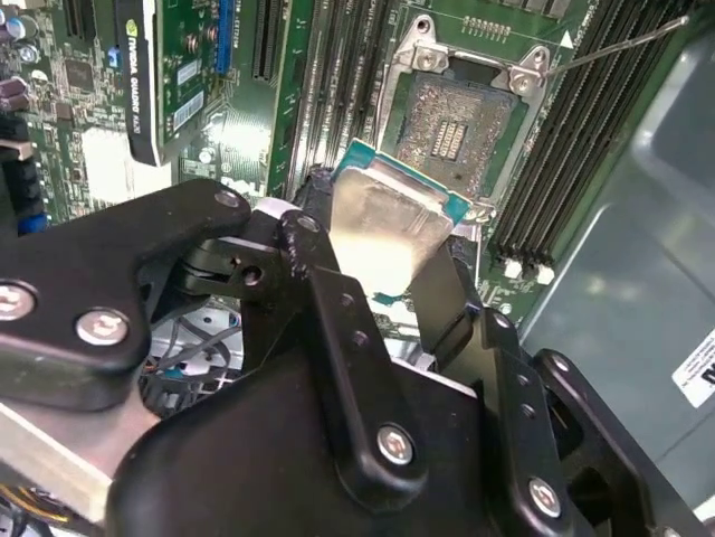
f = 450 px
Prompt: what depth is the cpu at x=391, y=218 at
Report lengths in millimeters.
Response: 143

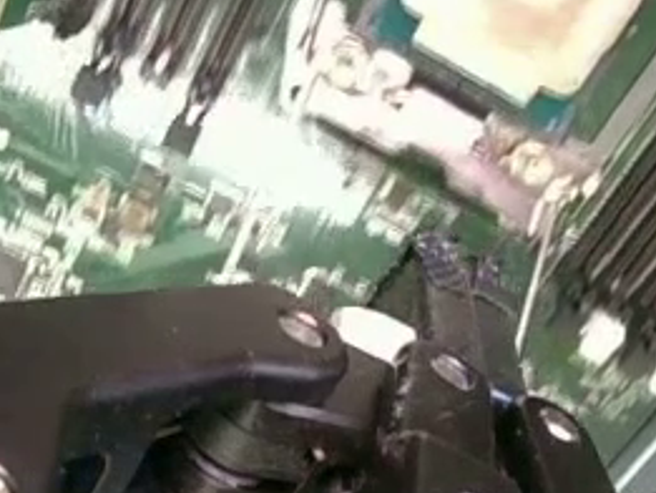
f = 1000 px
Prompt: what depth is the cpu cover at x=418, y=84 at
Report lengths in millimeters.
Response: 215

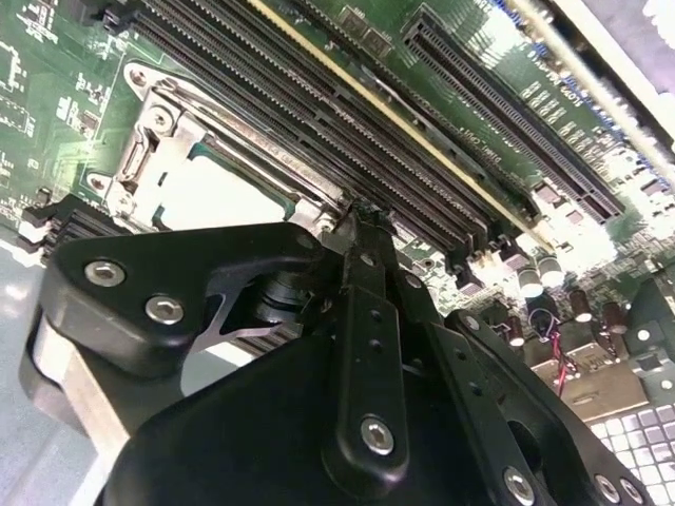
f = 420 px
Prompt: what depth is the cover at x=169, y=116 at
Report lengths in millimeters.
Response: 138

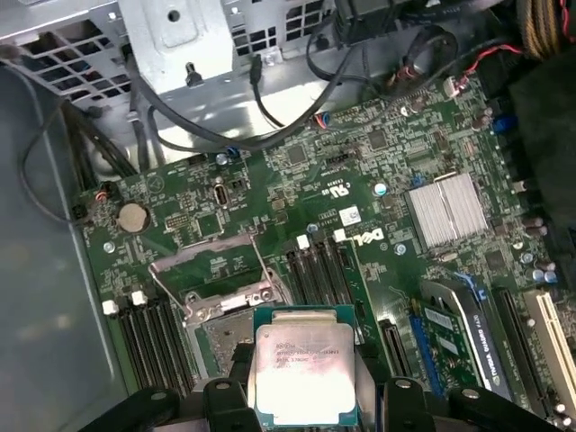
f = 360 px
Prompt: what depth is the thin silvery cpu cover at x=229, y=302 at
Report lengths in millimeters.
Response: 241

